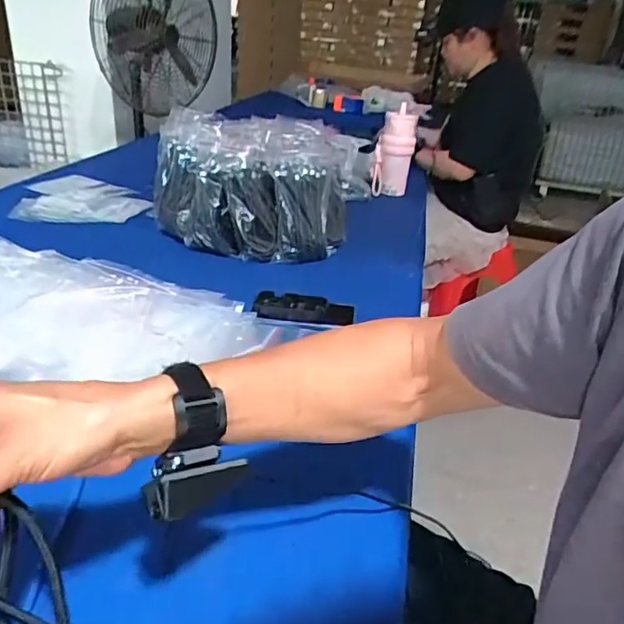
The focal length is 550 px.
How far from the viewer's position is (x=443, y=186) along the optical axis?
199.7 cm

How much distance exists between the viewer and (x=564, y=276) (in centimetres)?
33.6

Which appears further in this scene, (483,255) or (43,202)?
(483,255)

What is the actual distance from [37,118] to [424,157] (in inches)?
66.67

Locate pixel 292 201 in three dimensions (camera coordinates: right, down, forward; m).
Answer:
(-0.035, -0.204, 1.022)

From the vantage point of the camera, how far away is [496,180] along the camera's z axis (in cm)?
207.6

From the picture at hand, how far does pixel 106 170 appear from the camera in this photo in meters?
1.560

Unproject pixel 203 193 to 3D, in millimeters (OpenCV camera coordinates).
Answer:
(-205, -225, 1047)

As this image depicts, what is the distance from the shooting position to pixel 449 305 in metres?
2.201

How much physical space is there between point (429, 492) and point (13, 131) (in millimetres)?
2361

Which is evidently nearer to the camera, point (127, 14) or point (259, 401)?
point (259, 401)

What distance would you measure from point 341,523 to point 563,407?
26.3cm

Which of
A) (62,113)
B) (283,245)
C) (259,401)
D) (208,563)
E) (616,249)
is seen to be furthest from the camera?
(62,113)

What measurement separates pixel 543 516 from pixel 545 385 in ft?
4.685

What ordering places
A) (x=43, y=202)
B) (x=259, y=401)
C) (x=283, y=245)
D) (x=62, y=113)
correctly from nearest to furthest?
1. (x=259, y=401)
2. (x=283, y=245)
3. (x=43, y=202)
4. (x=62, y=113)

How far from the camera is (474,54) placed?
7.540 ft

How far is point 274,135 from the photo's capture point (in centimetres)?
125.6

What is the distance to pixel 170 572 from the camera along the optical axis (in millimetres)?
471

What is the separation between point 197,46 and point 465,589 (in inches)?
92.71

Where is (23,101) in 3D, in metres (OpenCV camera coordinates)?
(-1.275, -0.928, 2.443)

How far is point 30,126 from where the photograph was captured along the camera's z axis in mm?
2484

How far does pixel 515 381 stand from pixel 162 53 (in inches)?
88.45
